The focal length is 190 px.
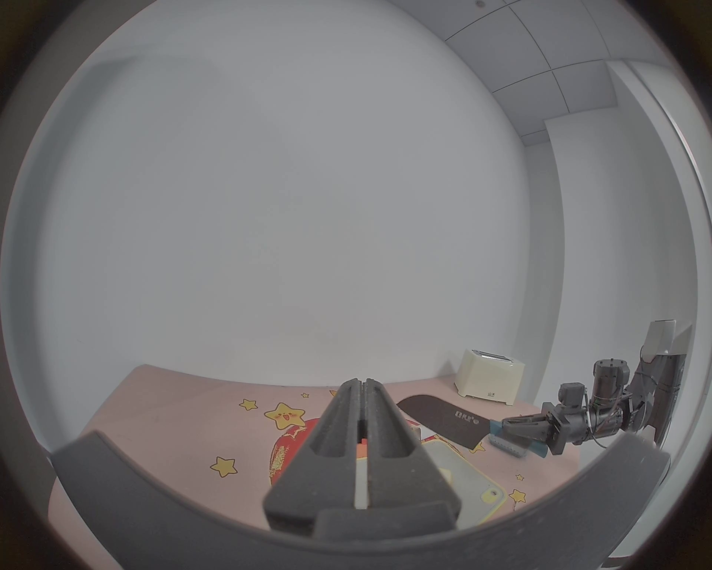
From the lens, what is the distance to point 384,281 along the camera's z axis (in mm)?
559

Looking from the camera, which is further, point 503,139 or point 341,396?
point 503,139

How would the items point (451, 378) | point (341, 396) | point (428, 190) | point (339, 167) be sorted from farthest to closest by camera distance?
point (451, 378) → point (428, 190) → point (339, 167) → point (341, 396)

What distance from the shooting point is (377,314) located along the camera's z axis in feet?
1.822

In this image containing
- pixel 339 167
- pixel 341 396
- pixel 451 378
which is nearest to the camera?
pixel 341 396

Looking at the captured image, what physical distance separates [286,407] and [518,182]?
187.1 cm

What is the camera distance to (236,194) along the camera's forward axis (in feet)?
1.180

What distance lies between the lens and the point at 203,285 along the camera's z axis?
34.6cm

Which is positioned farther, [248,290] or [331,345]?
[331,345]

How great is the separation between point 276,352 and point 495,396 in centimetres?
73.8

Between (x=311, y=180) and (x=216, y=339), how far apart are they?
43.4cm

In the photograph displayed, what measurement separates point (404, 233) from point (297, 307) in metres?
0.386

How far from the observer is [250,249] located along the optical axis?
388mm

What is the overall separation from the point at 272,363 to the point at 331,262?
0.949 feet

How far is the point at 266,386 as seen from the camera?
1.350 ft

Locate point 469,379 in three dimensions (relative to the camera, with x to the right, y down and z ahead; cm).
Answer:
(40.0, 33.6, 57.6)

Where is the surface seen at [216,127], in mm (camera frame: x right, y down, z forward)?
(-326, -367, 309)

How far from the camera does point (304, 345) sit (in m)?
0.461

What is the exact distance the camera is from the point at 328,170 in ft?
1.481

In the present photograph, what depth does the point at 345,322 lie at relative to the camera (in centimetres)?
51.0

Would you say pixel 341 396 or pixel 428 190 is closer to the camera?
pixel 341 396

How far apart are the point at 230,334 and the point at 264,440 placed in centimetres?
23.5

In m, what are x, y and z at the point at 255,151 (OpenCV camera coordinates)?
(-0.235, -0.311, 0.364)
